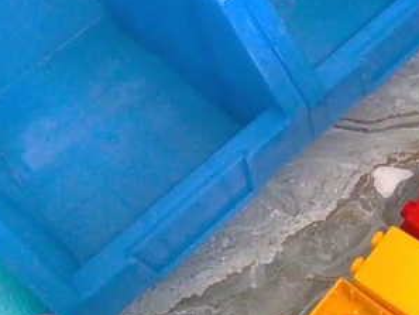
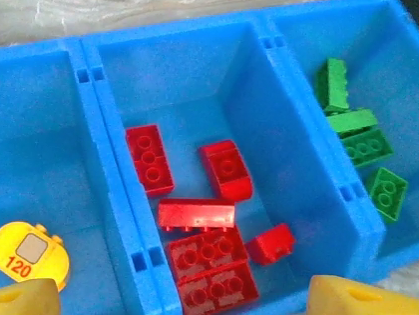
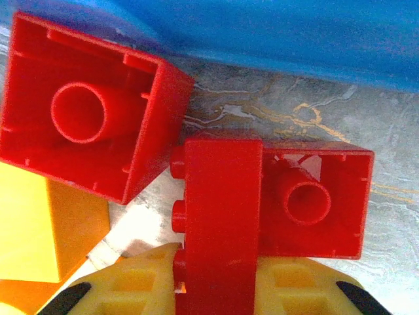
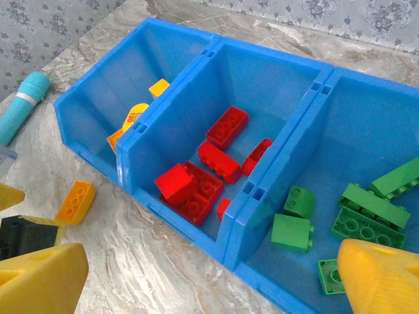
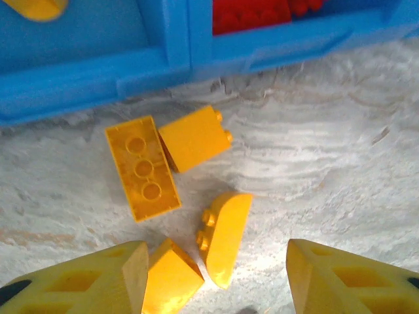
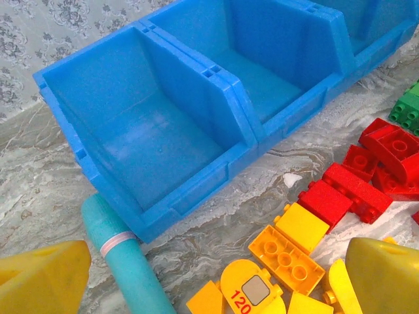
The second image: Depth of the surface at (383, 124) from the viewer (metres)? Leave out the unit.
0.431
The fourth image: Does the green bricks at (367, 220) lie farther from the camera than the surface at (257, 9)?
No.
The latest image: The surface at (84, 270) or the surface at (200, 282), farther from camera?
surface at (200, 282)
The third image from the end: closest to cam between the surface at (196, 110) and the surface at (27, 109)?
surface at (196, 110)
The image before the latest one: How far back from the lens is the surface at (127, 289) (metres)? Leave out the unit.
0.073
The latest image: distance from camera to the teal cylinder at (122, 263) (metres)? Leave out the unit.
0.241
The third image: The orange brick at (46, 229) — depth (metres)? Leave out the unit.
0.071
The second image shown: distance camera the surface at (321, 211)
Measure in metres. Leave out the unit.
0.311
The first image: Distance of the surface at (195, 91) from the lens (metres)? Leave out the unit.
0.370
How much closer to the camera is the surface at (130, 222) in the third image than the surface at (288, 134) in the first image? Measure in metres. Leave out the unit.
0.174
